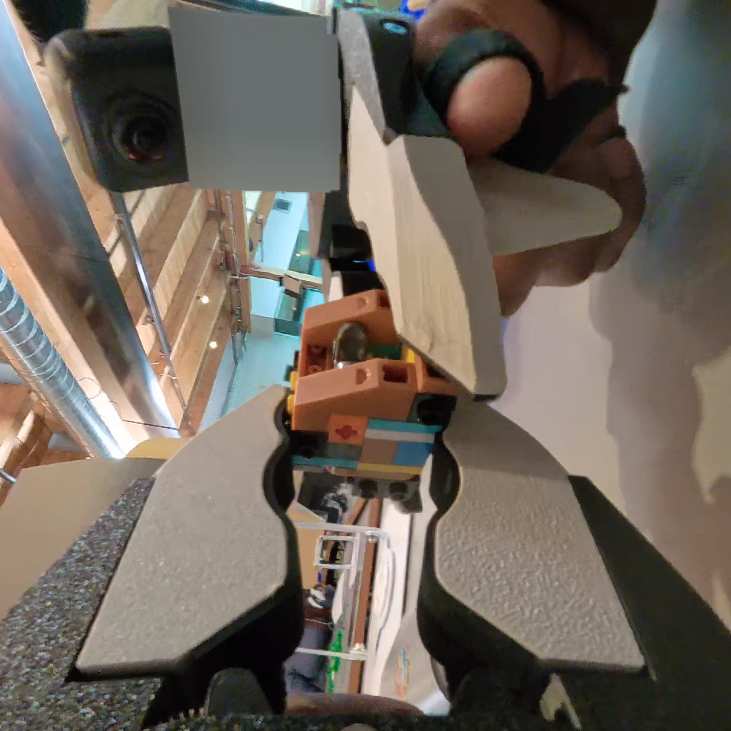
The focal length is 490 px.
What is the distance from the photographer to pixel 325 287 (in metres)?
0.208

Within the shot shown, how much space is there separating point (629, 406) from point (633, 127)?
129 mm

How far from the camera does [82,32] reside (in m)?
0.162

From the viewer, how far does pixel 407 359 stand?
0.109m

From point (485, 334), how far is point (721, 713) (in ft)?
0.205

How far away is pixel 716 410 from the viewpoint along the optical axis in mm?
141

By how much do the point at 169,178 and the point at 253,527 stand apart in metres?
0.150

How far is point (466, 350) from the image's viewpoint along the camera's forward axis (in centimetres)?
8.9

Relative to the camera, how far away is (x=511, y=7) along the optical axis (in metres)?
0.168

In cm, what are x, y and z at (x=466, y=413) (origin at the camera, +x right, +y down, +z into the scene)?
(2.3, 1.2, 11.1)

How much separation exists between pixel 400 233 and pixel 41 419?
4.724 m

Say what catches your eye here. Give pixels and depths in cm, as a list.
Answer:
- lego build [364, 419]: 10.4 cm

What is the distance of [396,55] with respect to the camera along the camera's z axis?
11.9cm

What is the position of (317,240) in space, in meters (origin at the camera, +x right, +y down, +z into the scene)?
(-0.017, -0.044, 0.188)

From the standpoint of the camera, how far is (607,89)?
0.415 ft
